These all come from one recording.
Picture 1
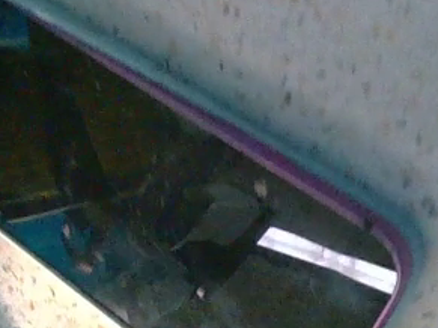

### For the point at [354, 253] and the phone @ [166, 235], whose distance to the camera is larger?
I think the phone @ [166, 235].

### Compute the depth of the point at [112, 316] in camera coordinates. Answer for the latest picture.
Estimated at 180 mm.

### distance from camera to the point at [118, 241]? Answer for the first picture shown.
174 mm or so.

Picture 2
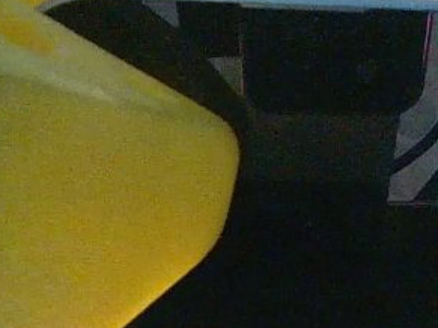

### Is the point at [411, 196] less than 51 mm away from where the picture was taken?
no

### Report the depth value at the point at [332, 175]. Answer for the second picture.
The camera is 73 mm from the point at [332, 175].

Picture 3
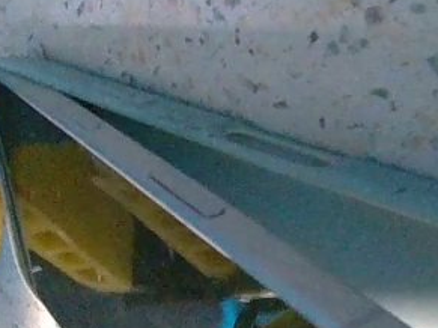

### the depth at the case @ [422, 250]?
Approximately 85 mm.

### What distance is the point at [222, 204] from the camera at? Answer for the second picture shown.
Around 74 mm.

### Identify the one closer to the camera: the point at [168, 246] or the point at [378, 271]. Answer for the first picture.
Should be the point at [378, 271].

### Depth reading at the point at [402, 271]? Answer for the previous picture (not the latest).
That's 74 mm.

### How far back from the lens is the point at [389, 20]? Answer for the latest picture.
Looks like 88 mm.

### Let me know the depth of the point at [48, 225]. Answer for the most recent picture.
About 144 mm.

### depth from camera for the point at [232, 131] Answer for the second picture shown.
I'd say 72 mm.

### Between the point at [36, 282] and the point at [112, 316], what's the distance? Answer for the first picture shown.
approx 39 mm

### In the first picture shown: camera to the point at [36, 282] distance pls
The point at [36, 282] sits about 205 mm away.

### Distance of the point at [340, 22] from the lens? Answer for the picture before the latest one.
Somewhere near 68 mm.

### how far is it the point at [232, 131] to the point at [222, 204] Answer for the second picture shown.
9 mm

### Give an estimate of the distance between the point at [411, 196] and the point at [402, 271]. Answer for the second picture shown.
I get 10 mm.

